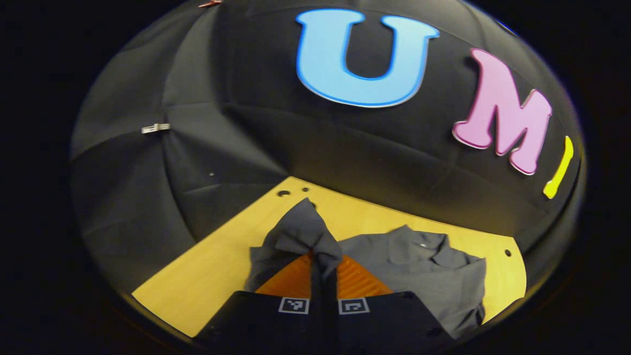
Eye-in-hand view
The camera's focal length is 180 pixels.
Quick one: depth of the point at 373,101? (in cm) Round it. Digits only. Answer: 33
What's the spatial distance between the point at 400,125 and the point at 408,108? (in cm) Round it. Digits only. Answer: 5
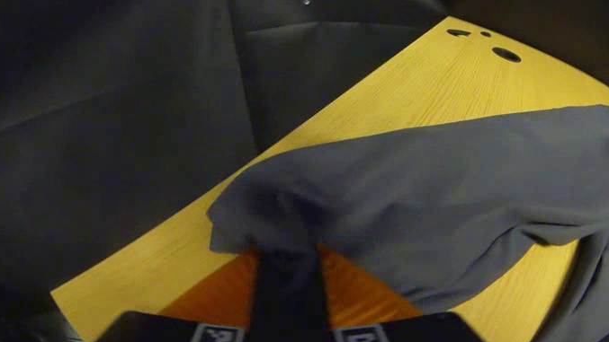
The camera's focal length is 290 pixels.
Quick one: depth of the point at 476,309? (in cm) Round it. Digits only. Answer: 13
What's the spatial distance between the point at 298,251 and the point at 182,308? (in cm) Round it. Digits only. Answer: 7
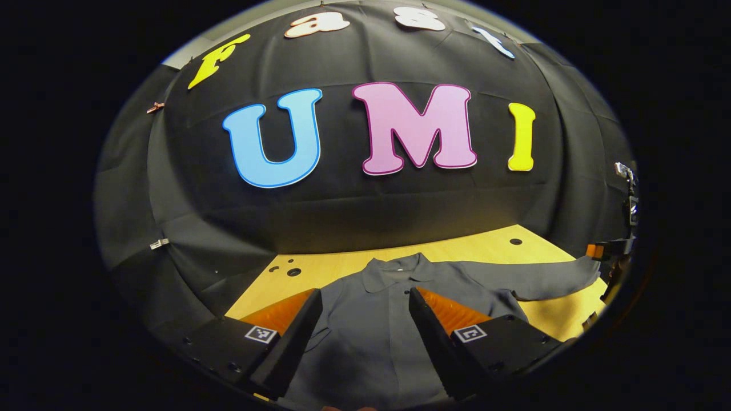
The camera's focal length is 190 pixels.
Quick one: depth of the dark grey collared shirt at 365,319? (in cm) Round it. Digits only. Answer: 33
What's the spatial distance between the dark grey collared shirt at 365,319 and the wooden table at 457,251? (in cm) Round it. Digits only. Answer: 41
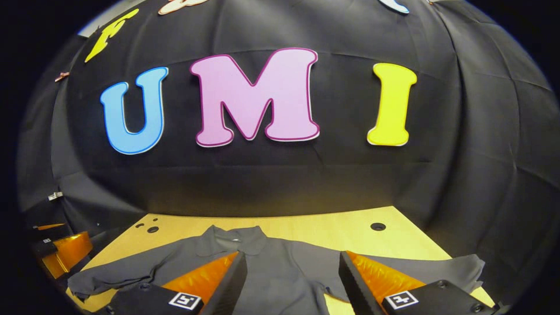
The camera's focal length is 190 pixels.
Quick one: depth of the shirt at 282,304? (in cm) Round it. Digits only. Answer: 26
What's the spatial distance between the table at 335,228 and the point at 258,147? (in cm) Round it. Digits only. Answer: 39
